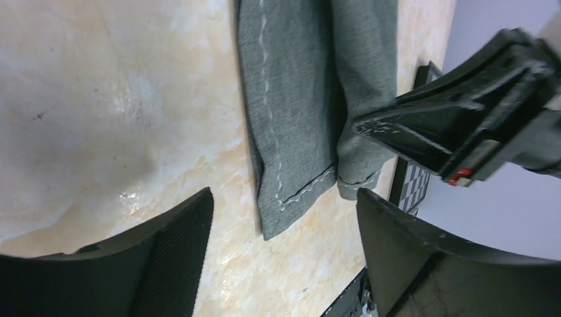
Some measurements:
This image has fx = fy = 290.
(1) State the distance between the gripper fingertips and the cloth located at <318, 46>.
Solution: About 16 centimetres
